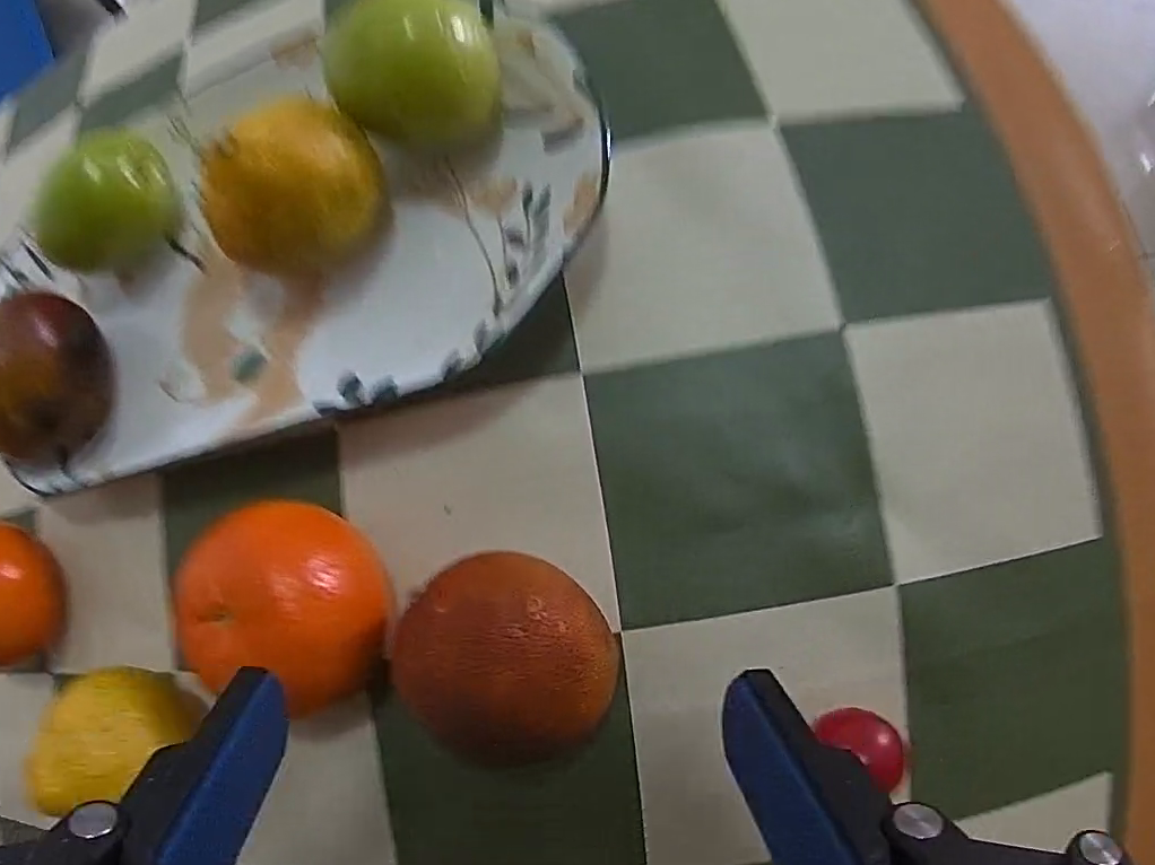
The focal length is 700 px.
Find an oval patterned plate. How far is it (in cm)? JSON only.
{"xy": [418, 337], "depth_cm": 20.4}
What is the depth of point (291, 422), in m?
0.195
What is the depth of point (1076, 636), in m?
0.152
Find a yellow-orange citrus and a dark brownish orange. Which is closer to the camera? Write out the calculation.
Yellow-orange citrus: at (289, 183), depth ≈ 17.9 cm
Dark brownish orange: at (501, 654), depth ≈ 15.1 cm
Compare the depths: 15.1 < 17.9
Closer to the camera: dark brownish orange
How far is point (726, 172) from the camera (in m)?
0.197
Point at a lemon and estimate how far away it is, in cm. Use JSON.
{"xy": [106, 731], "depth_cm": 17.8}
